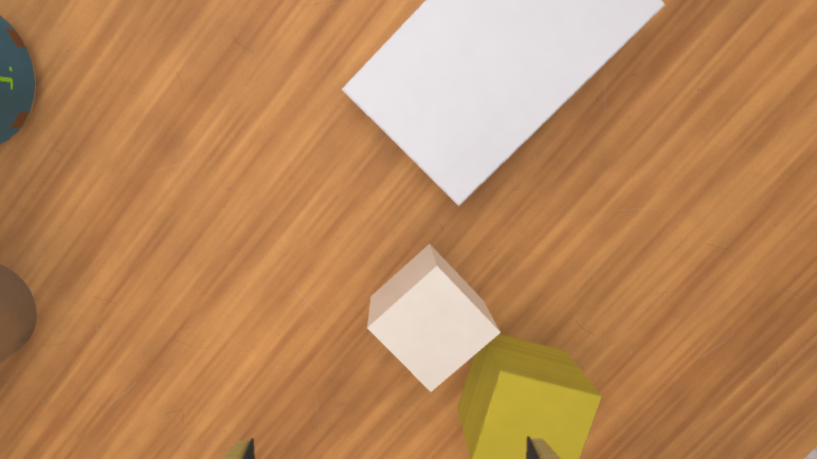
**Hey, is the block @ (430, 318) within 15 centimetres of your fingertips right now? Reply YES or NO.**
YES

**Hey, is the box @ (498, 56) within 20 centimetres of your fingertips right now? Reply YES or NO.**
YES

**Hey, is the cube @ (525, 401) within 15 centimetres of your fingertips right now? Reply YES or NO.**
YES

**Hey, is point (240, 186) within 7 centimetres of your fingertips right now? Reply YES or NO.**
NO

**Hey, is point (541, 25) within 7 centimetres of your fingertips right now? Reply YES or NO.**
NO

